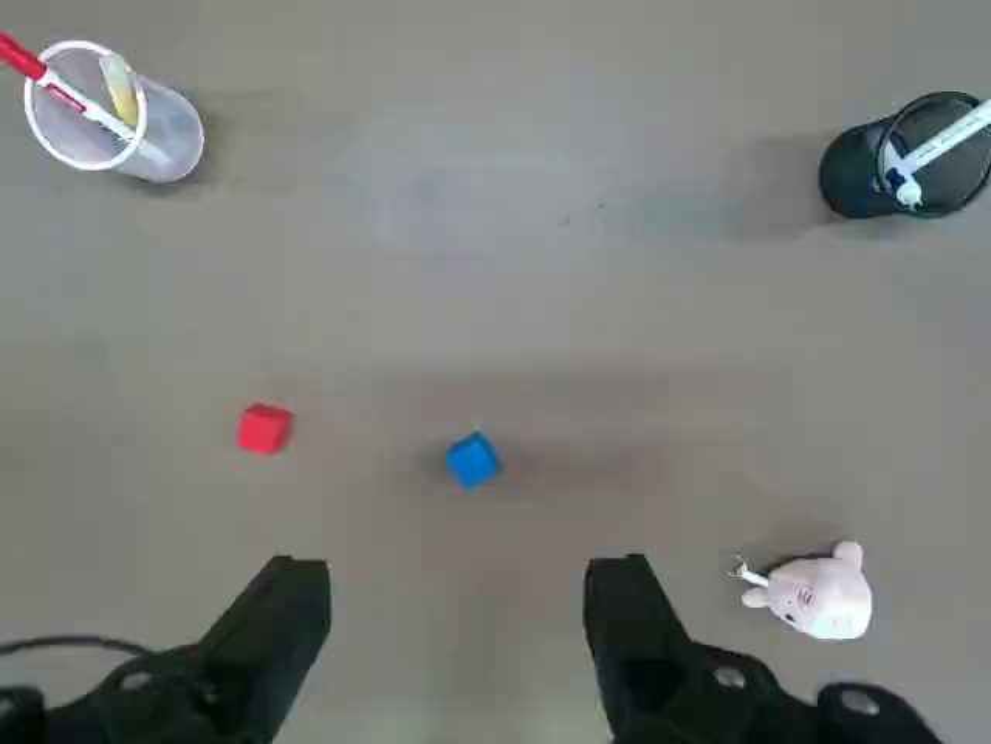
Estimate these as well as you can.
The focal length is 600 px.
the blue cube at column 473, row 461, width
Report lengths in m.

0.045

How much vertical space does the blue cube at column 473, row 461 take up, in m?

0.038

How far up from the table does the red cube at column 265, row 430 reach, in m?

0.044

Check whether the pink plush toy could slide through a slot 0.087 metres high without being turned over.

Yes

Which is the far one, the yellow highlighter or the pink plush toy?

pink plush toy

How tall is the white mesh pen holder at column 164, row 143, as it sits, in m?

0.077

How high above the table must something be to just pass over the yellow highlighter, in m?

0.090

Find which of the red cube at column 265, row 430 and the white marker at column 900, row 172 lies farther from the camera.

red cube

